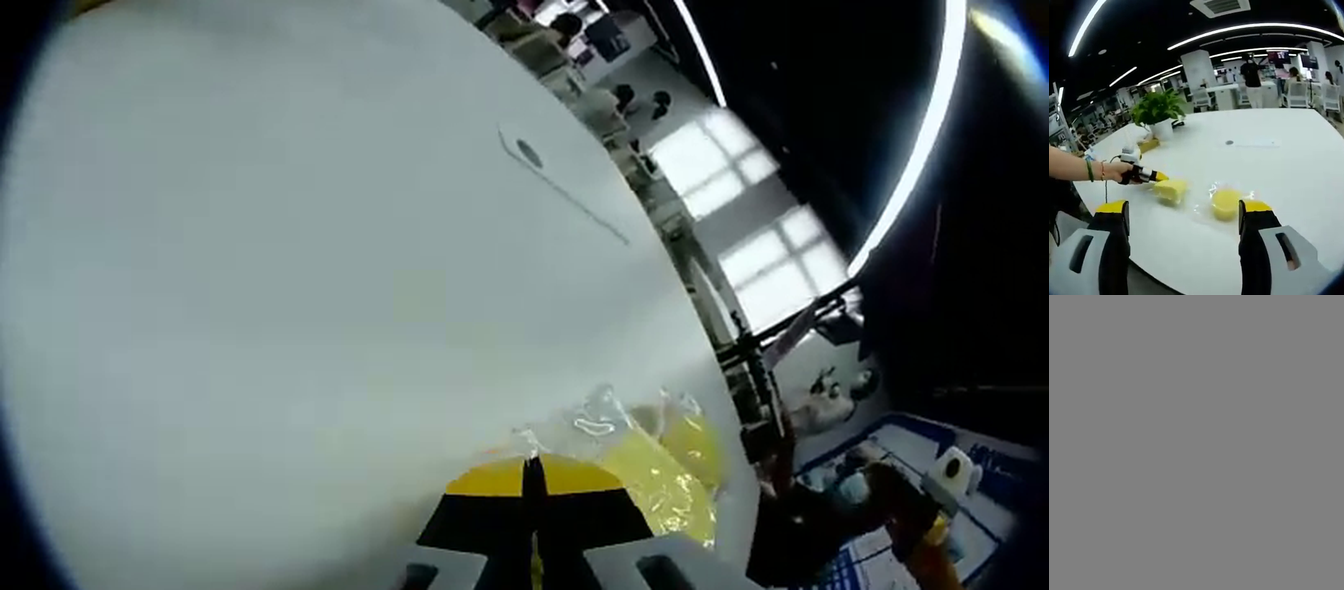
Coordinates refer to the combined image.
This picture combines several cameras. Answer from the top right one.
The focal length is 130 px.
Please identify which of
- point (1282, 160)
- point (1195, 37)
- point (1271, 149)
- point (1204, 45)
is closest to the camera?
point (1282, 160)

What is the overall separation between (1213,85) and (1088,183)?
5371 mm

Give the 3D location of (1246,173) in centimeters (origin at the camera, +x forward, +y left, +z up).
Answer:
(41.0, -16.8, -8.7)

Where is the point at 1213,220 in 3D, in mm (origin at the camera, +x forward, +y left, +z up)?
(292, -47, -185)

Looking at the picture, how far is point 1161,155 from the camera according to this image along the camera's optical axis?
26.32 inches

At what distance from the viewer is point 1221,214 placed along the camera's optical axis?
0.922 feet

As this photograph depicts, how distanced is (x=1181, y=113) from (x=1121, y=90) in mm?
5105

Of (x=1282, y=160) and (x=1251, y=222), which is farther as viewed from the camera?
(x=1282, y=160)

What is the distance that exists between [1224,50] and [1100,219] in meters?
6.237

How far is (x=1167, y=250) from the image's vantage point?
0.232 meters

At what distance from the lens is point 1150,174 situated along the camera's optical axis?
40.3 cm

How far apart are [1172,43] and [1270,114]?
13.590 feet

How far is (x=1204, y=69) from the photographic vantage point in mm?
4657

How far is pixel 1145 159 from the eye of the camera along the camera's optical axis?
662mm

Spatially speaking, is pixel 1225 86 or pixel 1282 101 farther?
pixel 1225 86

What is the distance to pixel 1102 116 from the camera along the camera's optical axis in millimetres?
4101

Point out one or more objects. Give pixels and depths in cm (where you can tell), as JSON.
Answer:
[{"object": "round yellow block", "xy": [1224, 203], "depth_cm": 29.2}, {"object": "big white table", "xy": [1305, 166]}, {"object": "square yellow silicone block", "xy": [1171, 191], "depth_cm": 36.0}]

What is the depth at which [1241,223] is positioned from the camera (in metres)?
0.087
